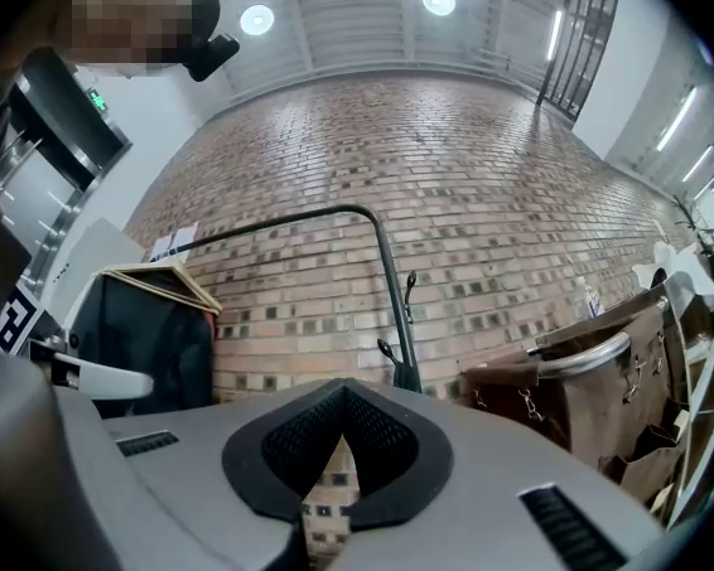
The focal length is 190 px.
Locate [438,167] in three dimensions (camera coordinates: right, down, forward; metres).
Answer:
(0.456, -0.653, 0.915)

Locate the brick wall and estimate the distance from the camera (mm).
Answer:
(449,177), 877 mm

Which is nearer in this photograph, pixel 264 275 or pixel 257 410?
pixel 257 410

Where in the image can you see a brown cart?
(530, 396)

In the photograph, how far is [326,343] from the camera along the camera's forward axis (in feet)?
1.954

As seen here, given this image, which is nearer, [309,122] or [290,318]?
[290,318]

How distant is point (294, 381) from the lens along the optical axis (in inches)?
21.78

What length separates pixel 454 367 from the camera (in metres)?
0.532

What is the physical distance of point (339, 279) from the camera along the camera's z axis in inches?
26.94

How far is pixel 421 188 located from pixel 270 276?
805 mm

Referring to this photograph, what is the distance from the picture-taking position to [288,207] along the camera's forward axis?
0.866 meters

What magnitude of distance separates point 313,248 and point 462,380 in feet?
2.307

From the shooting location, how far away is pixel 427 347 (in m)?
0.565

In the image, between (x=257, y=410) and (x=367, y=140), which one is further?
(x=367, y=140)

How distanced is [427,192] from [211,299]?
106.2 cm

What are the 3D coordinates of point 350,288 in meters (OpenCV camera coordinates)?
(-0.024, 0.009, 0.667)

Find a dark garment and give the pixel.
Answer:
[152,333]

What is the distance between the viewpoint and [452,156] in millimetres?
958

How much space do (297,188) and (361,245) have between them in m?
0.527

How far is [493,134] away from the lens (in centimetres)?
110.2
